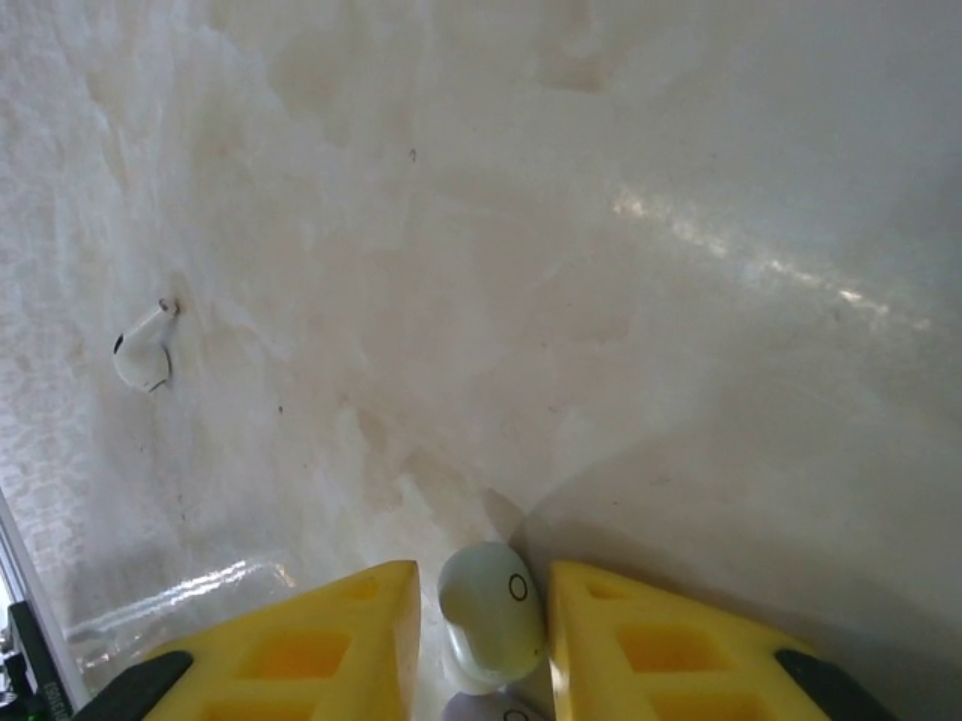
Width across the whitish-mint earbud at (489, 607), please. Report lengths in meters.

0.015 meters.

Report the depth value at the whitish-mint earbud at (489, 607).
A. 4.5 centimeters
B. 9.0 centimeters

B

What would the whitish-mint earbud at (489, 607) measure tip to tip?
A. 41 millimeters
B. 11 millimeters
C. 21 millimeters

C

